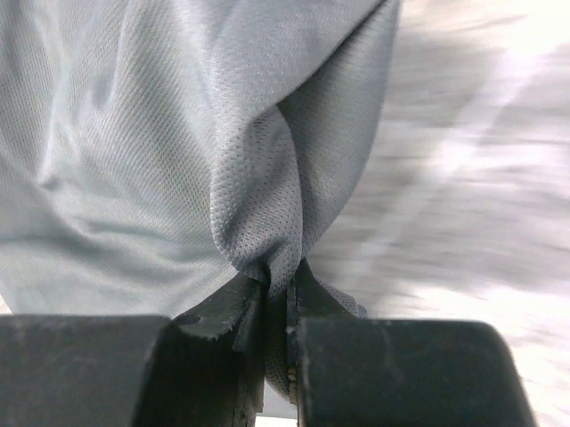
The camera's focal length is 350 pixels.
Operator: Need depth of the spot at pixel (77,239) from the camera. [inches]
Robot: 8.0
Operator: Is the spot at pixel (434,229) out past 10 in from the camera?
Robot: Nope.
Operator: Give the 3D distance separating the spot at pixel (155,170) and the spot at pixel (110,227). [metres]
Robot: 0.056
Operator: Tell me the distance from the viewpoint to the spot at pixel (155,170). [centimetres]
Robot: 15.7
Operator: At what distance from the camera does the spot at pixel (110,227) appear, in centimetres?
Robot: 18.9
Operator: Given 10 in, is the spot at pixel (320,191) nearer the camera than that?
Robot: Yep.
